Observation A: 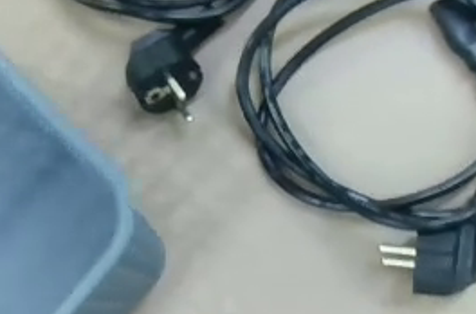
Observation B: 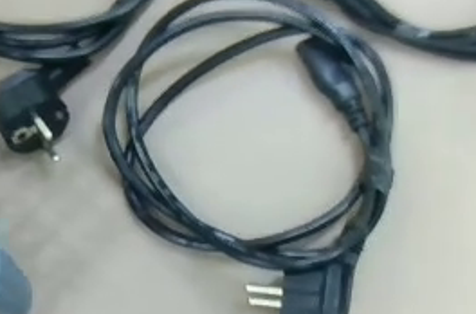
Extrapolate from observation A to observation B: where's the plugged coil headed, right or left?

Left.

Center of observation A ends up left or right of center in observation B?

Left.

